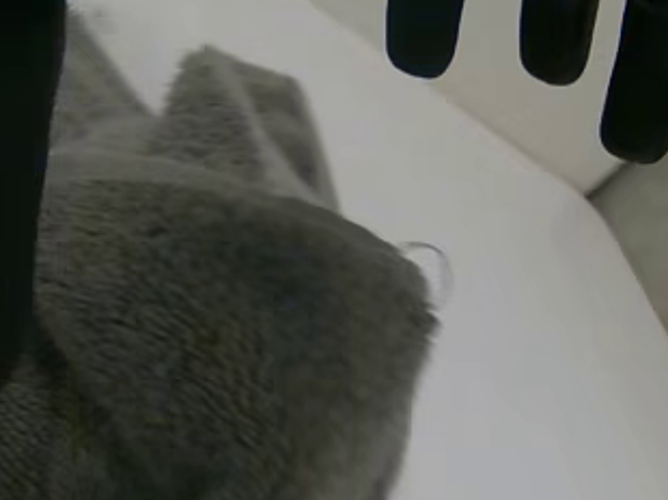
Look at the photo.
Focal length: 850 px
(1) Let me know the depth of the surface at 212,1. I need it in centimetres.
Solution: 58.2 centimetres
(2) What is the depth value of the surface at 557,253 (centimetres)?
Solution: 71.8 centimetres
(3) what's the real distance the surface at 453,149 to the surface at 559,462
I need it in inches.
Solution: 12.5 inches
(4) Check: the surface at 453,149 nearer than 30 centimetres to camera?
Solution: No
